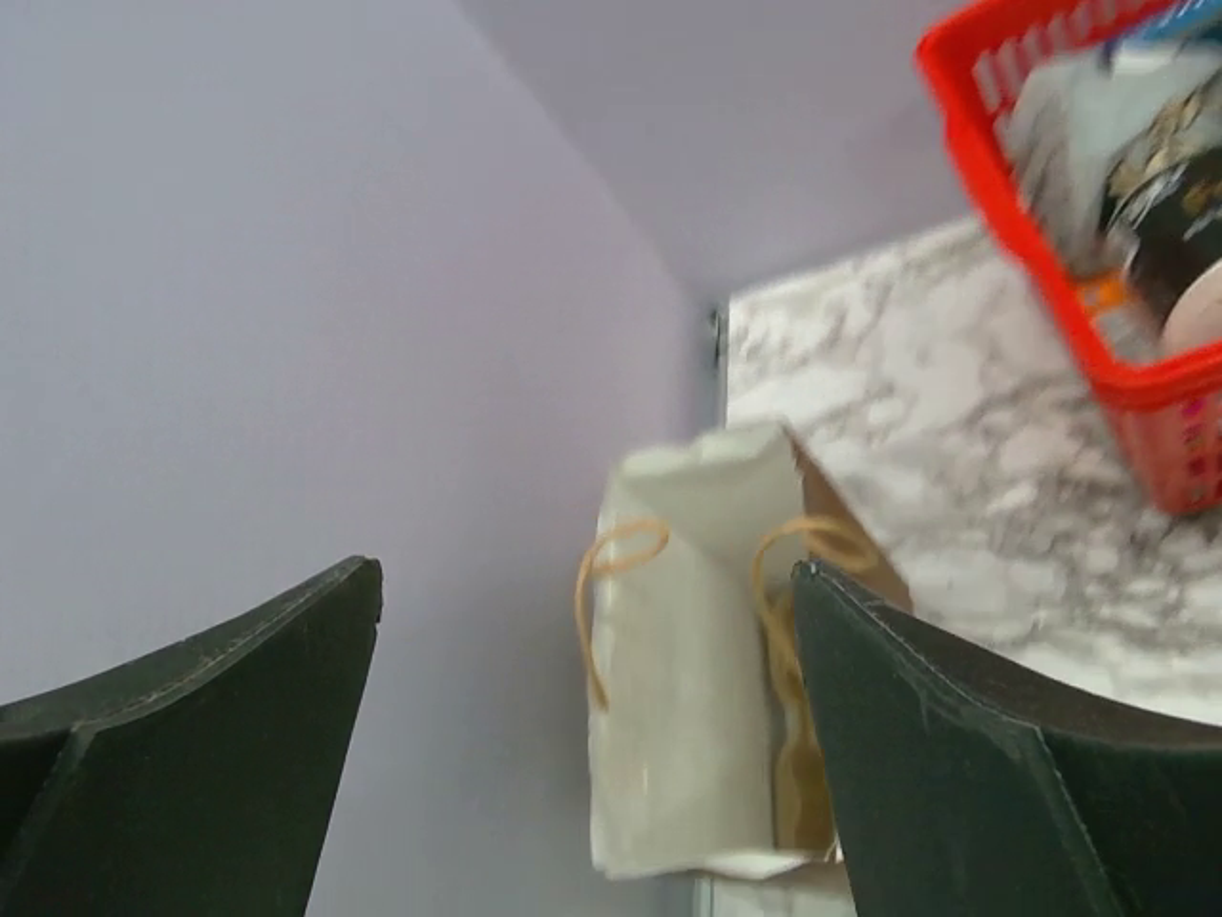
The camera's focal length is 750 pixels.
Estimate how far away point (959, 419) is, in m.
0.609
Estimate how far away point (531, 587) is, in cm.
50.6
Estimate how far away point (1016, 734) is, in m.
0.066
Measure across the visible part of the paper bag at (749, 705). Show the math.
True size ≈ 20.8 cm
Edges: (733, 429), (760, 877)
Size in pixels = √((760 - 733)² + (877 - 429)²) = 449 px
